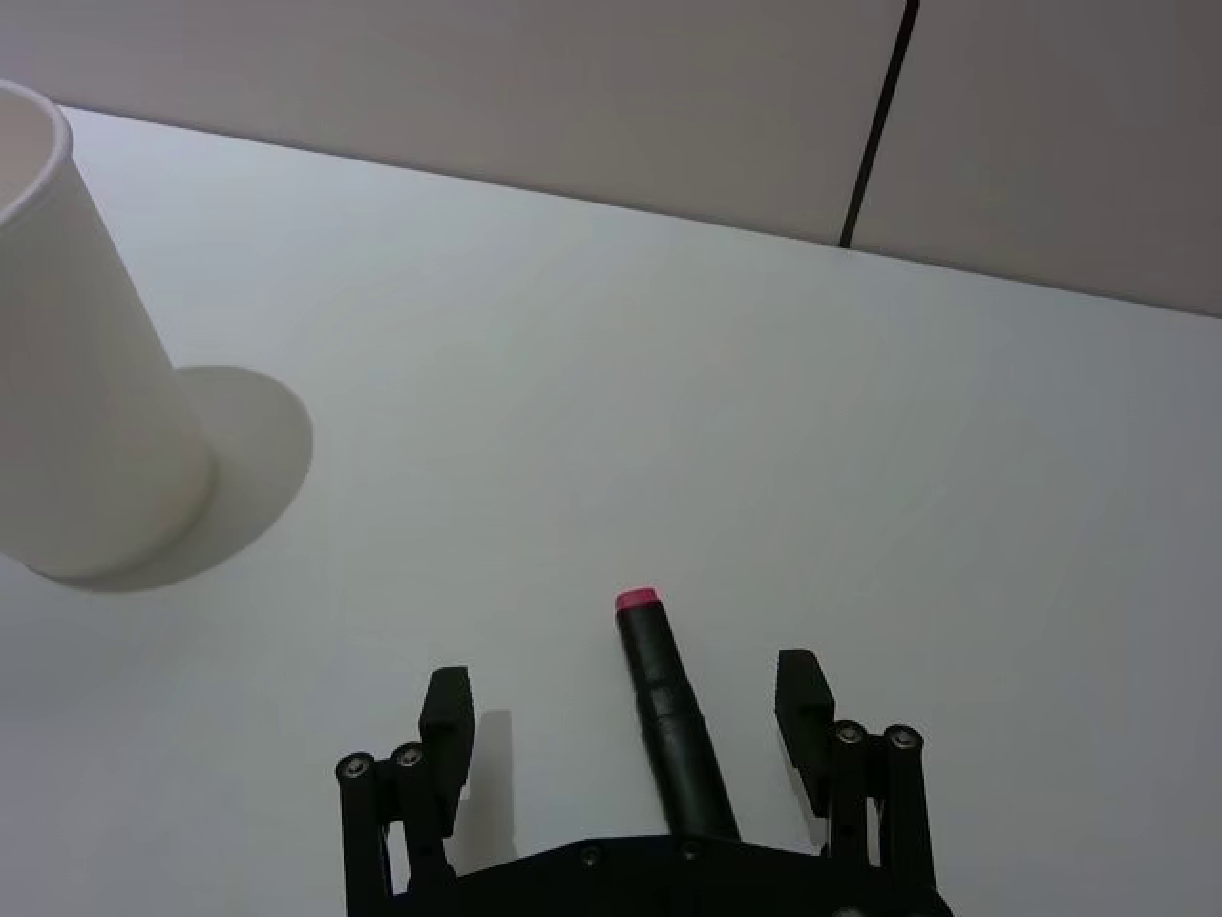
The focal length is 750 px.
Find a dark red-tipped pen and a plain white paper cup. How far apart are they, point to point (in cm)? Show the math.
Dark red-tipped pen: pixel (684, 768), depth ≈ 18.2 cm
Plain white paper cup: pixel (104, 449), depth ≈ 19.1 cm
Gap in the image plane ≈ 16.7 cm
Depth gap = 19.1 − 18.2 = 0.9 cm
Straight-line distance = √(gap in the image plane² + depth gap²) = √(16.7² + 0.9²) = 16.7 cm
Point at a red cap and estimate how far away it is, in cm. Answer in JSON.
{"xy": [638, 597], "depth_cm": 21.1}
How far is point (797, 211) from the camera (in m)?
0.322
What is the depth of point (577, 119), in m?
0.322
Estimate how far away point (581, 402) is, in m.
0.269
